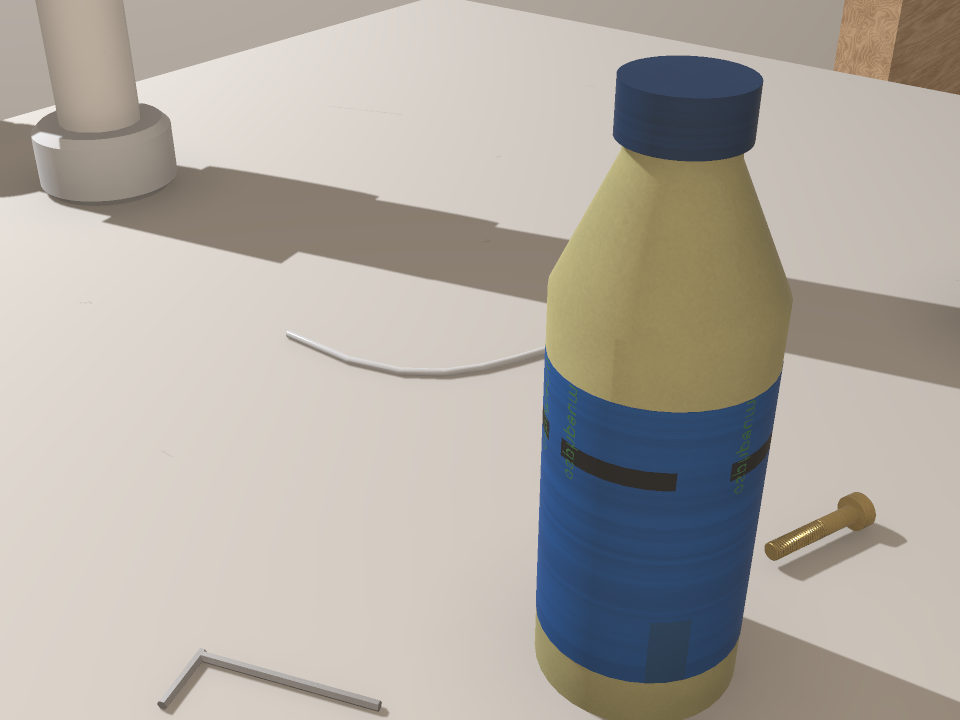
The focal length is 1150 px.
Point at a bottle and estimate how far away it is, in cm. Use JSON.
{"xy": [659, 401], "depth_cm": 24.6}
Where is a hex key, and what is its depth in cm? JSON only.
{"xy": [267, 676], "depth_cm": 30.7}
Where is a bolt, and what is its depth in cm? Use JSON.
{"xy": [846, 515], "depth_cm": 35.7}
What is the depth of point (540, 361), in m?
0.453
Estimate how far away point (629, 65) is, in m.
0.243
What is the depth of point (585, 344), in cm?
24.8
